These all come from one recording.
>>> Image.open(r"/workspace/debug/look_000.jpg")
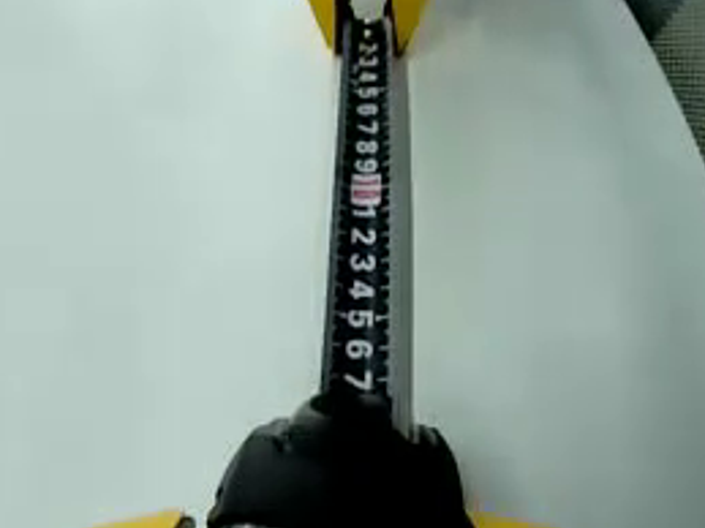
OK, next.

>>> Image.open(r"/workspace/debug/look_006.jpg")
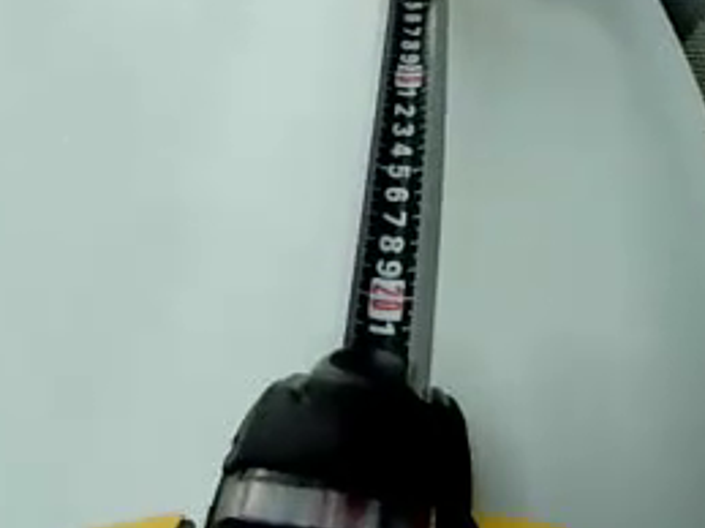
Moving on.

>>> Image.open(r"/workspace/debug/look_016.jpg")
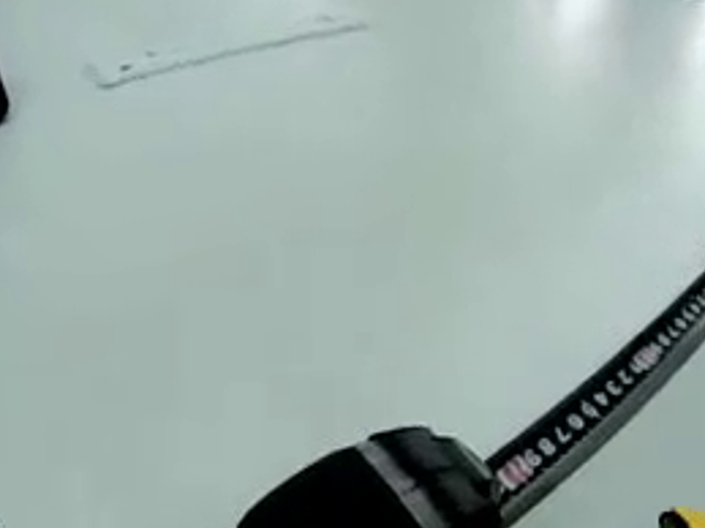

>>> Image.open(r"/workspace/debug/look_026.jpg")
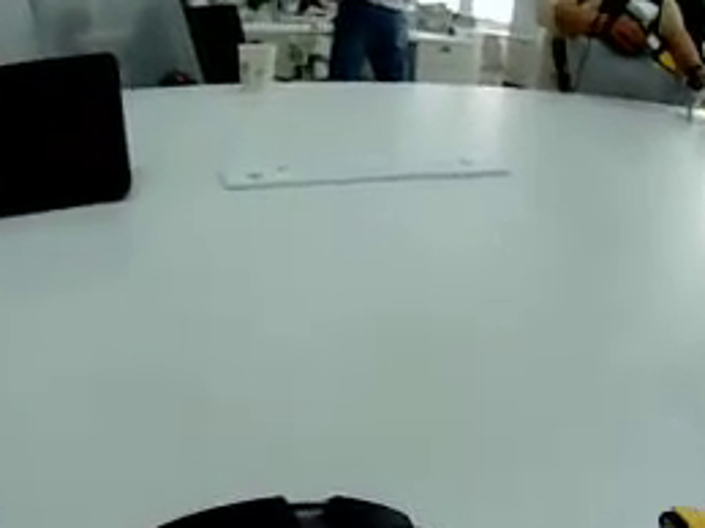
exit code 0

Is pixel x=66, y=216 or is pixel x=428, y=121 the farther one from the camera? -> pixel x=428, y=121
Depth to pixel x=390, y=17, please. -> ~2543 millimetres
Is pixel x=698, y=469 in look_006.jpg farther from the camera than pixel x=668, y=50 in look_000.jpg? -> no
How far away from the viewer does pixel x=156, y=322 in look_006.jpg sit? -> ~195 millimetres
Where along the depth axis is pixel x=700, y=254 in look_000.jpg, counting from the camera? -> ~195 millimetres
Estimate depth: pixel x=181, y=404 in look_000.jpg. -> ~182 millimetres
